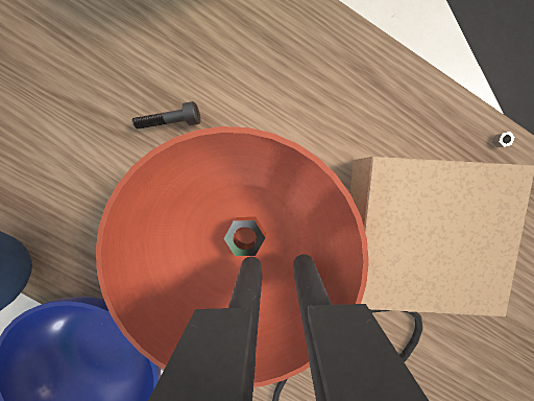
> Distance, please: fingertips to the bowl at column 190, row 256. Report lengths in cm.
7.0 cm from the fingertips.
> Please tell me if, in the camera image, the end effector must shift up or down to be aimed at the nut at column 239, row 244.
That's a move up.
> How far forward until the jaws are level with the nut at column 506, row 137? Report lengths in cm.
3.2 cm from the fingertips.
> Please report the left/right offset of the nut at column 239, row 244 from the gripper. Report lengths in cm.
About 2.8 cm to the left, I think.
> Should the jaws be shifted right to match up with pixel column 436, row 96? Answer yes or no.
yes
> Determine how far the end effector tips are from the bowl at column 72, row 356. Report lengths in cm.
About 19.1 cm.
